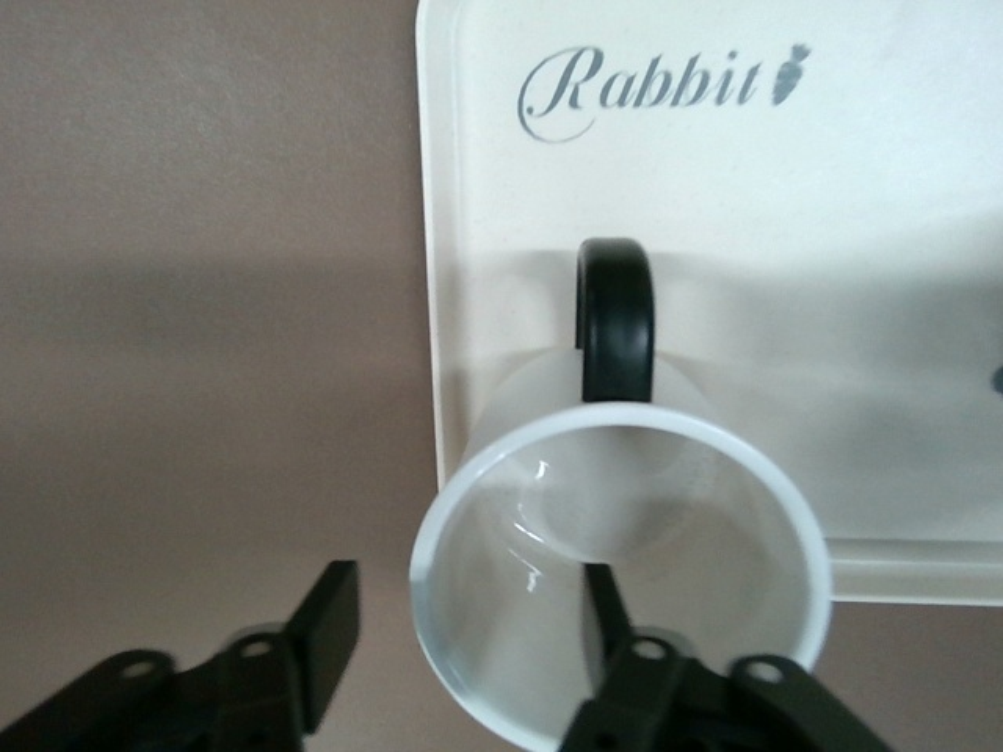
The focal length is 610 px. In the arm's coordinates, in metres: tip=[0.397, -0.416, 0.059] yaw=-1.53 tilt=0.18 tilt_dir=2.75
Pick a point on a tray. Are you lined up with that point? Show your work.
Tray: pixel (800, 155)
Where the gripper would land: (468, 612)
Gap right in the picture ≈ 0.099 m
Gap up in the picture ≈ 0.121 m
Picture right, in the arm's axes = (cos(yaw), sin(yaw)) = (cos(-1.53), sin(-1.53)) = (0.041, -0.999)
Picture up, in the arm's axes = (-sin(yaw), cos(yaw)) = (0.999, 0.041)
Move = gap right × picture right + gap up × picture up = 0.099 × (0.041, -0.999) + 0.121 × (0.999, 0.041) = (0.125, -0.094) m
New position = tip + move = (0.397, -0.416) + (0.125, -0.094) = (0.522, -0.510) m
Length of the move = √(0.125² + (-0.094)²) = 0.156 m
Lined up (within 0.02 m)? 0.156 ≥ 0.02, so no
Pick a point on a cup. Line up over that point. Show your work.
Cup: pixel (601, 458)
Where the gripper would land: (468, 612)
Gap right in the picture ≈ 0.040 m
Gap up in the picture ≈ 0.020 m
Picture right, in the arm's axes = (cos(yaw), sin(yaw)) = (cos(-1.53), sin(-1.53)) = (0.041, -0.999)
Picture up, in the arm's axes = (-sin(yaw), cos(yaw)) = (0.999, 0.041)
Move = gap right × picture right + gap up × picture up = 0.040 × (0.041, -0.999) + 0.020 × (0.999, 0.041) = (0.022, -0.039) m
New position = tip + move = (0.397, -0.416) + (0.022, -0.039) = (0.419, -0.455) m
Length of the move = √(0.022² + (-0.039)²) = 0.045 m
Lined up before moving (within 0.02 m)? 0.045 ≥ 0.02, so no
